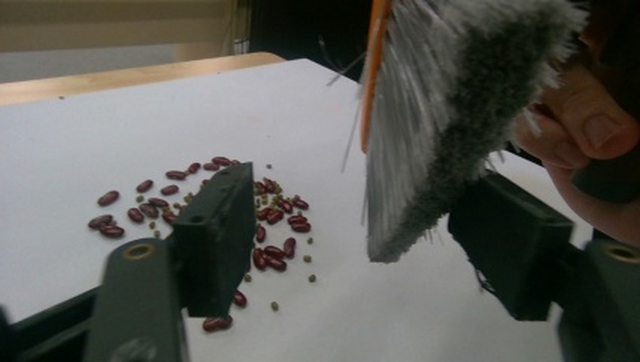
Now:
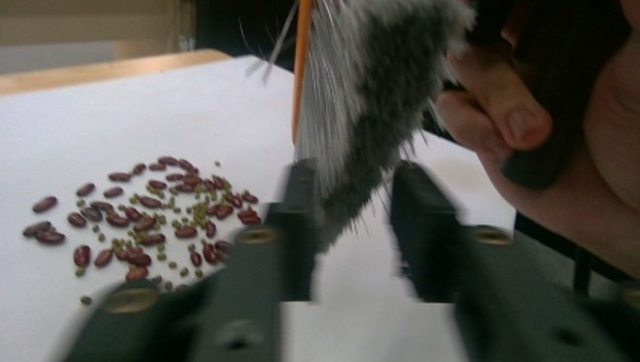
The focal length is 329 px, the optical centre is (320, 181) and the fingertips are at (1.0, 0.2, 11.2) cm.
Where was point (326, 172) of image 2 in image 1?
[406, 181]
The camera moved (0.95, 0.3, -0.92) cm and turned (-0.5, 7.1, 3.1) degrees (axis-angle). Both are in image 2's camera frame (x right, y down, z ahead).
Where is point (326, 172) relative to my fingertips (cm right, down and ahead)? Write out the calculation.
Match in image 1: (406, 181)
Lens distortion: small
Without the rotation = (406, 181) rotated by (0.5, -7.1, -3.1) degrees = (363, 175)
Parallax in x = 363 − 326 = 37 px
Pixels from centre = 363 − 320 = 43 px
Depth = (focal length × move right − pixels from centre × move ahead) ÷ parallax = (329 × 0.95 − 43 × (-0.92)) ÷ 37 = (312.55 − (-39.56)) ÷ 37 = 352.11 ÷ 37 = 9.5 cm
Right of the camera = (x − centre x) × depth ÷ focal length = (326 − 320) × 9.5 ÷ 329 = 0.2 cm
Down from the camera = (y − centre y) × depth ÷ focal length = (172 − 181) × 9.5 ÷ 329 = -0.3 cm
From the fingertips = (right, down, depth) − fingertips = (0.2, -0.3, 9.5) − (1.0, 0.2, 11.2) = (-0.8, -0.5, -1.7) cm
Between the fingers? yes
